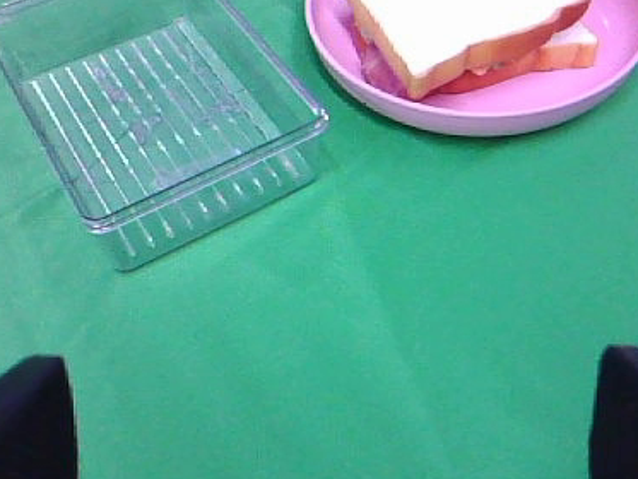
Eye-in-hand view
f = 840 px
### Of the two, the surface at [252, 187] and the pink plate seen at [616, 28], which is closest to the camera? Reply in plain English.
Between the surface at [252, 187] and the pink plate seen at [616, 28], the lens is nearest to the surface at [252, 187].

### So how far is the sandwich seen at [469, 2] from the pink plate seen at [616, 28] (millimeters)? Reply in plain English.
The Euclidean distance from the sandwich seen at [469, 2] to the pink plate seen at [616, 28] measures 102 millimetres.

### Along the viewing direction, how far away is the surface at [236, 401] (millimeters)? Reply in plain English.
The range from the camera to the surface at [236, 401] is 392 millimetres.

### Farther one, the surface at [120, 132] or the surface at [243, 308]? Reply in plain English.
Given the surface at [120, 132] and the surface at [243, 308], the farther one from the lens is the surface at [120, 132].

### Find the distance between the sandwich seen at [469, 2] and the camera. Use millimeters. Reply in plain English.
The range from the camera to the sandwich seen at [469, 2] is 483 millimetres.

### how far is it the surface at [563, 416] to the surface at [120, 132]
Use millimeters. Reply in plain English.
The segment joining the surface at [563, 416] and the surface at [120, 132] has a length of 291 millimetres.

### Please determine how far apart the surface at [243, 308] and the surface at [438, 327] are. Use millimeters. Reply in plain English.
The direct distance between the surface at [243, 308] and the surface at [438, 327] works out to 96 millimetres.

